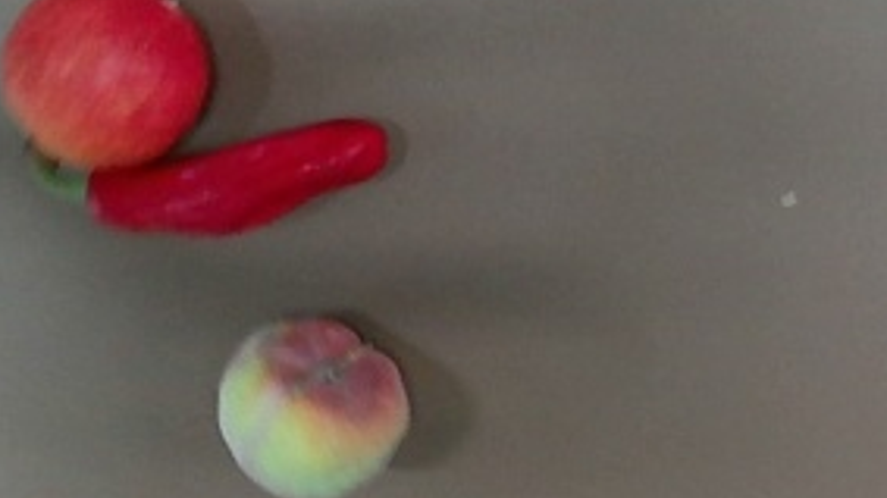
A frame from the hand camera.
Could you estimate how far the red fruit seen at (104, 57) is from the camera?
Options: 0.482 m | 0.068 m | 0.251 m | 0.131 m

0.482 m

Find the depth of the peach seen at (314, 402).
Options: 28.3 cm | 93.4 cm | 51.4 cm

51.4 cm

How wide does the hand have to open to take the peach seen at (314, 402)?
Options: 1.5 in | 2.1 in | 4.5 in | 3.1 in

3.1 in

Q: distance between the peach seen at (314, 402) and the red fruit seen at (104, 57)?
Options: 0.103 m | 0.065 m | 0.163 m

0.163 m

